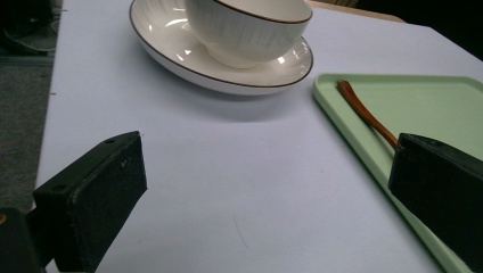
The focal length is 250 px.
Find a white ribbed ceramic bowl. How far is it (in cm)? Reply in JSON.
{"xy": [251, 27], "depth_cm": 18.6}
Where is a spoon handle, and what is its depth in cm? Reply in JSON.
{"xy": [366, 114], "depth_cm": 25.8}
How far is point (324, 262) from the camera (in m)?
0.156
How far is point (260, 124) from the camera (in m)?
0.222
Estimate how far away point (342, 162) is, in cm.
21.7
